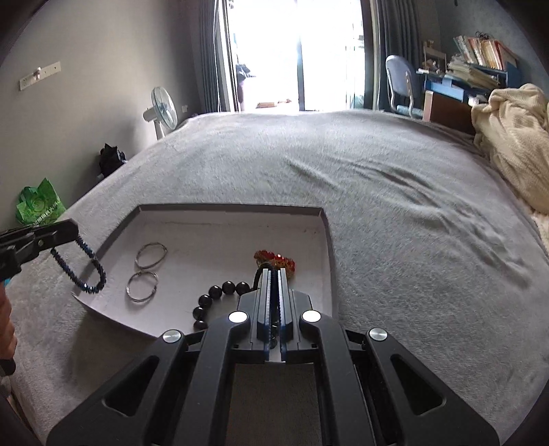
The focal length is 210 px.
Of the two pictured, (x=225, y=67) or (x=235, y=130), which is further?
(x=225, y=67)

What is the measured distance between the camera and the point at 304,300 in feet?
0.307

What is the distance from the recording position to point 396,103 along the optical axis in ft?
3.661

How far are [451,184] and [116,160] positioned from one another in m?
1.696

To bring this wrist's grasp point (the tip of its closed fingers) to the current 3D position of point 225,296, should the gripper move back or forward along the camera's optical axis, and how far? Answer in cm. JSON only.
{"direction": "forward", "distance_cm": 8.0}

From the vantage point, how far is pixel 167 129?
1.606 metres

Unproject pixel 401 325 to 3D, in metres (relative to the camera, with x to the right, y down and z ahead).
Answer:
(0.129, 0.099, 0.163)

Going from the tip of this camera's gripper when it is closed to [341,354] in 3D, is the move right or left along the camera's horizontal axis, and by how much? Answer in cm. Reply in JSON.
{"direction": "right", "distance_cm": 2.1}

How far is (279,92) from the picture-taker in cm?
241.5

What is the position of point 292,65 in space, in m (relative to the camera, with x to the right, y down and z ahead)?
(0.261, -1.985, 2.072)

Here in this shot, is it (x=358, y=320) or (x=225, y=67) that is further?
(x=225, y=67)

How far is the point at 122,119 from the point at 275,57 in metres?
2.001

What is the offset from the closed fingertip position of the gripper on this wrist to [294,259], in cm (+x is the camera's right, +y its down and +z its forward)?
(2.5, 0.4, 11.6)

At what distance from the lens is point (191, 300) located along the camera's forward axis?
0.675ft

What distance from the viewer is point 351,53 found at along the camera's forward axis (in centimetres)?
166.8

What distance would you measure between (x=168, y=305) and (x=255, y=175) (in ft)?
0.975

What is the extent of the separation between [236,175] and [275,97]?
8.637ft

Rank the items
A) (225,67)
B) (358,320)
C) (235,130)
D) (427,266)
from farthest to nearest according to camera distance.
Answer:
(225,67) → (235,130) → (427,266) → (358,320)

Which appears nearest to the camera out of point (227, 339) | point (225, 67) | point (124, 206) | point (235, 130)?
point (227, 339)

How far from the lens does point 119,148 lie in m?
1.287

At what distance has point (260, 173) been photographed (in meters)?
0.420

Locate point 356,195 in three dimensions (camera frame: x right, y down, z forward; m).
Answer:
(0.142, -0.049, 0.333)

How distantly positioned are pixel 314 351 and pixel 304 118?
84.4 cm

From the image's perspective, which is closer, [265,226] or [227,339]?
[227,339]

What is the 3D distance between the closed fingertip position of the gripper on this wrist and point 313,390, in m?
0.104

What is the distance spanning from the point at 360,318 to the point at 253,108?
3.124 meters

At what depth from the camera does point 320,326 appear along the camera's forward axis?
0.071 metres
